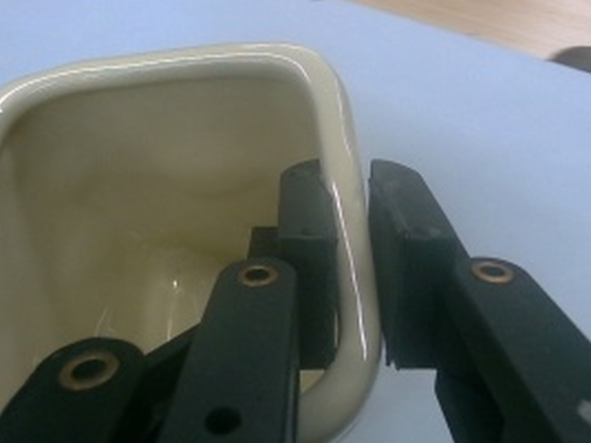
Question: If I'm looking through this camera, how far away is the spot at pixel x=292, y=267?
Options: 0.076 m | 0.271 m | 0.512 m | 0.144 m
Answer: 0.076 m

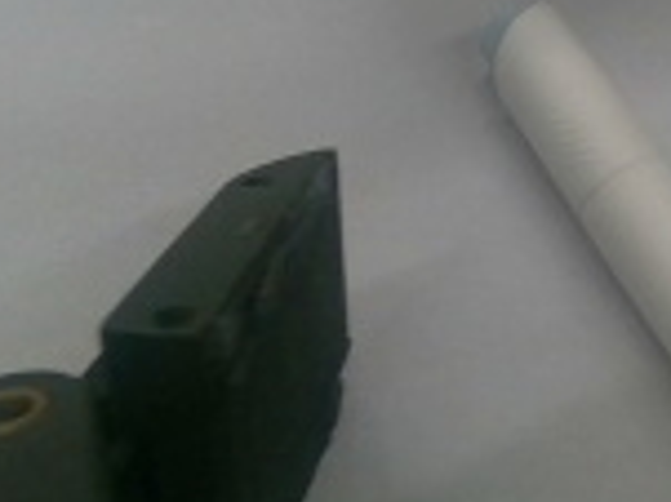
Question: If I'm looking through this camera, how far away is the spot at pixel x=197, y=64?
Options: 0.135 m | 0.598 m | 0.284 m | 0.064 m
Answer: 0.135 m

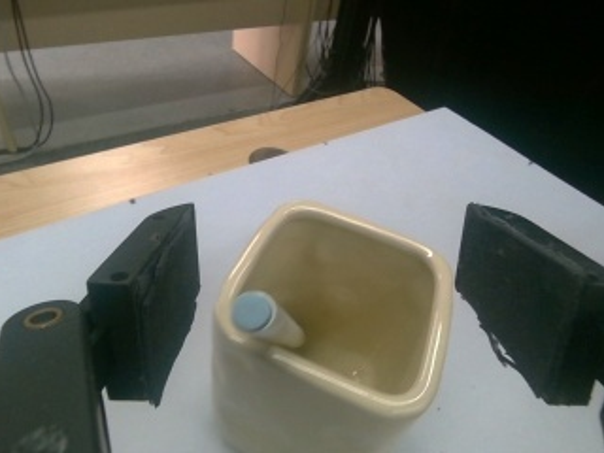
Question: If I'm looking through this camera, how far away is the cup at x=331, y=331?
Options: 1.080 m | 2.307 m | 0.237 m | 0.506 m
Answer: 0.237 m

